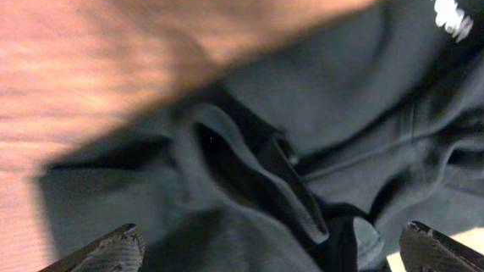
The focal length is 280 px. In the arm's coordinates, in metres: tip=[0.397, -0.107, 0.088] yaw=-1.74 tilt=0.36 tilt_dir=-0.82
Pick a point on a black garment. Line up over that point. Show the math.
Black garment: pixel (369, 132)
Going straight down, the gripper lands at: (249, 187)
Gap right in the picture ≈ 0.082 m
Gap up in the picture ≈ 0.024 m
Picture right, in the arm's axes = (cos(yaw), sin(yaw)) = (cos(-1.74), sin(-1.74)) = (-0.168, -0.986)
Picture up, in the arm's axes = (-sin(yaw), cos(yaw)) = (0.986, -0.168)
Move = gap right × picture right + gap up × picture up = 0.082 × (-0.168, -0.986) + 0.024 × (0.986, -0.168) = (0.010, -0.085) m
New position = tip + move = (0.397, -0.107) + (0.010, -0.085) = (0.407, -0.192) m
Length of the move = √(0.010² + (-0.085)²) = 0.086 m
Lined up before moving (within 0.02 m)? 0.086 ≥ 0.02, so no
